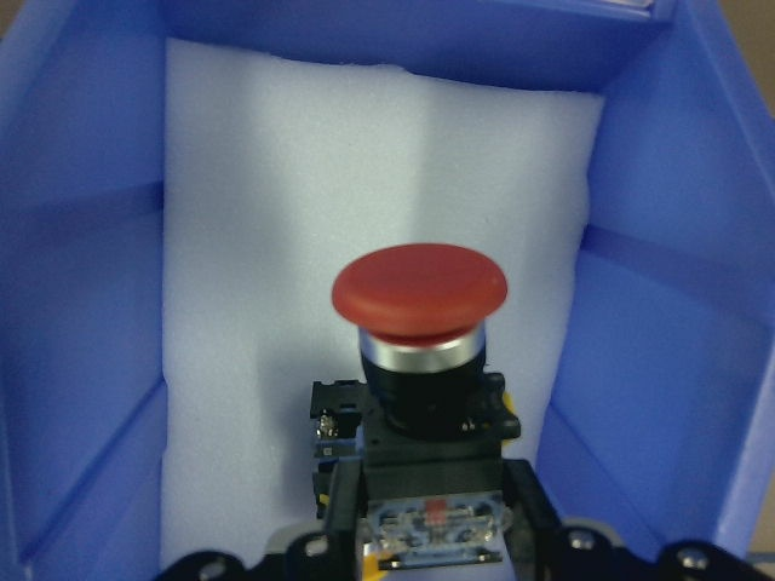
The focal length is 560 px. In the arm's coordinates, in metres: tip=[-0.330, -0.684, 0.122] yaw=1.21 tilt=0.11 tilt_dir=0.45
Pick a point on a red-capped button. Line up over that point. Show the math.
Red-capped button: at (418, 303)
Going straight down, the gripper lands at: (431, 493)
Error right in the image ~ -0.005 m
Error up in the image ~ 0.058 m
Image right, in the arm's axes = (cos(yaw), sin(yaw)) = (cos(1.21), sin(1.21)) = (0.353, 0.936)
Image up, in the arm's axes = (-sin(yaw), cos(yaw)) = (-0.936, 0.353)
Move = error right * image right + error up * image up = -0.005 * (0.353, 0.936) + 0.058 * (-0.936, 0.353) = (-0.056, 0.016) m
Goal = tip + move = (-0.330, -0.684) + (-0.056, 0.016) = (-0.386, -0.668) m
Distance to move = sqrt((-0.056)**2 + 0.016**2) = 0.058 m
Lined up already (within 0.02 m)? 0.058 >= 0.02, so no
